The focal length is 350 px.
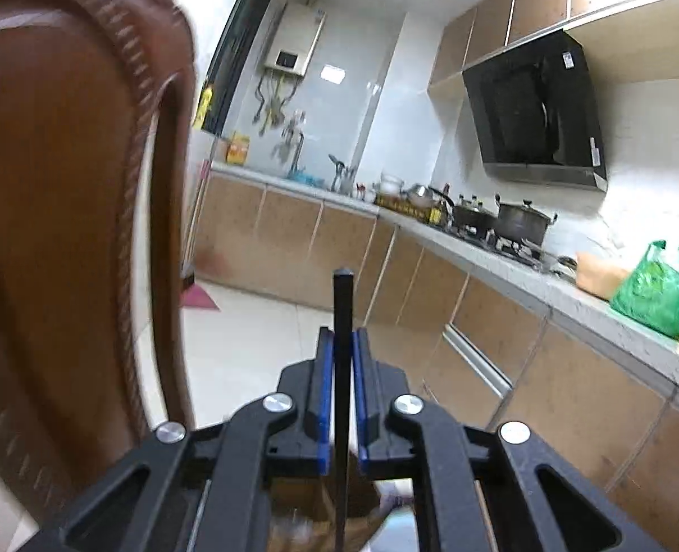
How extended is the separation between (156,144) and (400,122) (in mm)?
2277

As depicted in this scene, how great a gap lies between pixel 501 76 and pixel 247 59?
187.1cm

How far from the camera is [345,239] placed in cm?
226.0

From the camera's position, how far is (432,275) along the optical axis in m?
1.37

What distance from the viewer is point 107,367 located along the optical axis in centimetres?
19.3

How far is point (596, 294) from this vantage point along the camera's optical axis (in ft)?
2.70

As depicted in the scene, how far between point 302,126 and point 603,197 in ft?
6.90

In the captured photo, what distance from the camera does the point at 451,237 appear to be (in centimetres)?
129.2

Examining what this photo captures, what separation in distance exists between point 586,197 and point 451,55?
4.412 feet

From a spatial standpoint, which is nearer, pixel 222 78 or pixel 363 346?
pixel 363 346

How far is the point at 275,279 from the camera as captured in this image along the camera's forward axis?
228.5cm

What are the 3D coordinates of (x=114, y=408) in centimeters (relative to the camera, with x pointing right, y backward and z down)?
(-16.1, -19.7, 10.0)

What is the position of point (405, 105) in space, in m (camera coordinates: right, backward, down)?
(0.475, -2.218, -1.202)

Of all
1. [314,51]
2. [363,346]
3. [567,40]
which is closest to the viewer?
[363,346]

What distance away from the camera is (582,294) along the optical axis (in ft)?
2.40

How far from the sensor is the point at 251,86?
2.30 m

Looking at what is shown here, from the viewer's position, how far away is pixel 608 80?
0.99m

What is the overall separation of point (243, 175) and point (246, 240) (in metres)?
0.42

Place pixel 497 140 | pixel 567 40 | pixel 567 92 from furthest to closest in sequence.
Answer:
pixel 497 140 > pixel 567 92 > pixel 567 40

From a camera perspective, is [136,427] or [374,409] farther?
[136,427]

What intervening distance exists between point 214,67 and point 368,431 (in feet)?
7.22

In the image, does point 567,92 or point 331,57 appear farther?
point 331,57

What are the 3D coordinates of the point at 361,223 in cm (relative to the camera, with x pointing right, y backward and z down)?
(14.7, -224.1, -34.3)
